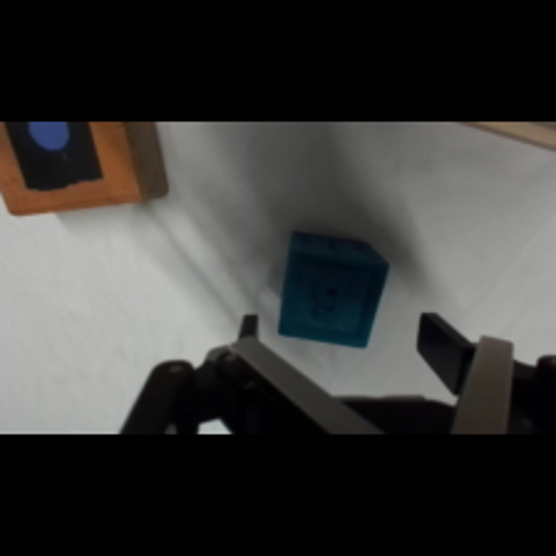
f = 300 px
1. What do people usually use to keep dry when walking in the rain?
An umbrella or a raincoat
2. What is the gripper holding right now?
Nothing, it looks empty.
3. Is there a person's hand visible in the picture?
No, there is no person's hand in view.
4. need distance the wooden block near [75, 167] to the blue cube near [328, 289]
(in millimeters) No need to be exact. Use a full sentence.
Measured point to point, the wooden block near [75, 167] and the blue cube near [328, 289] are 160 millimeters apart.
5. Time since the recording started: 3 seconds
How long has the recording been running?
It has been running for 3 seconds.
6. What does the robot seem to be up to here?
It seems to be getting ready to pick something up from the white surface.
